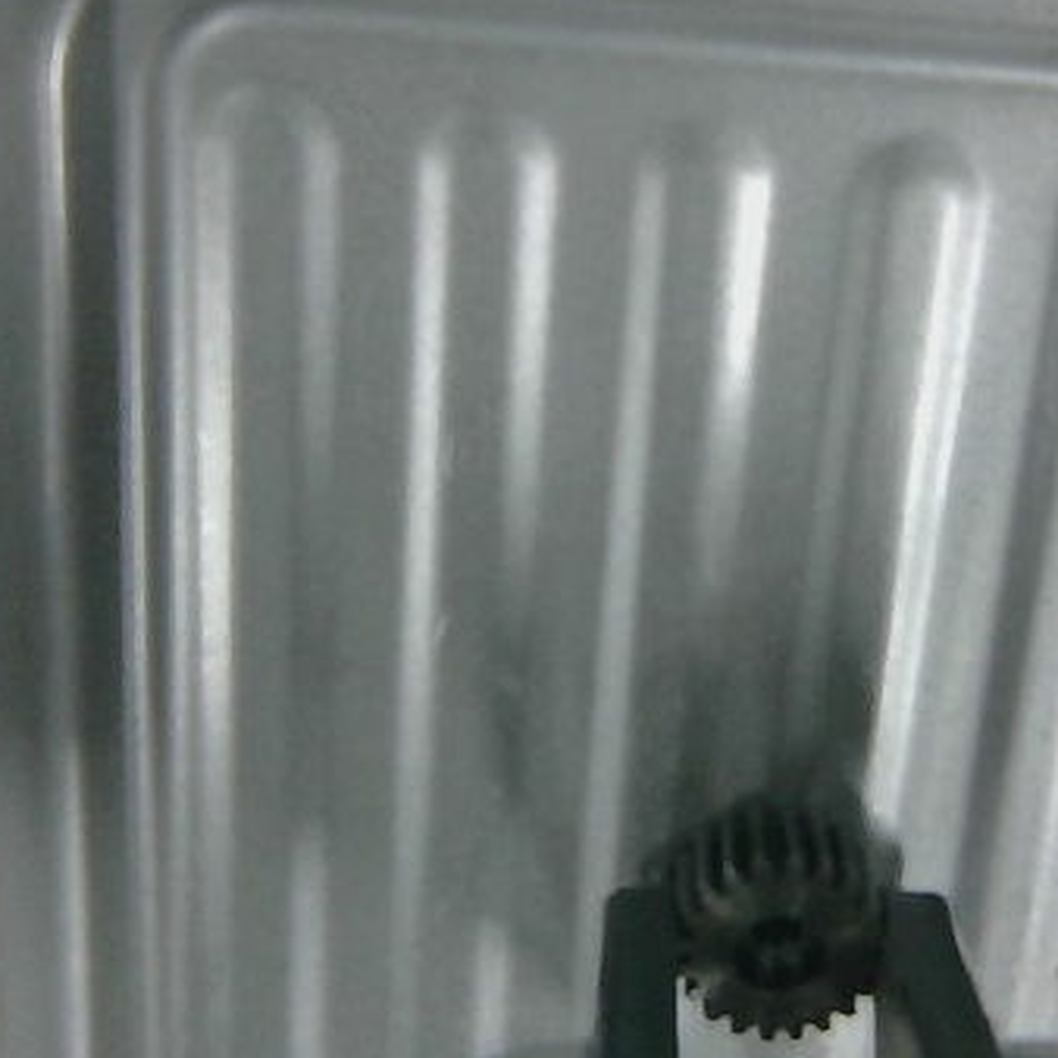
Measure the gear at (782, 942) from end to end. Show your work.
Actual size ≈ 2.3 cm
Edges: (753, 800), (801, 1030)
Size in pixels = √((801 − 753)² + (1030 − 800)²) = 235 px
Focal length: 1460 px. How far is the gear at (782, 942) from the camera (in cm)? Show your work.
Depth = focal length × actual size / size in pixels = 1460 × 2.3 / 235 = 14.3 cm
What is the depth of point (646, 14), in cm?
13.4
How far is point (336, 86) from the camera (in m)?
0.135
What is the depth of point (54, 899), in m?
0.155
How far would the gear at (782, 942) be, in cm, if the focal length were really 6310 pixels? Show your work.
Depth = focal length × actual size / size in pixels = 6310 × 2.3 / 235 = 61.8 cm
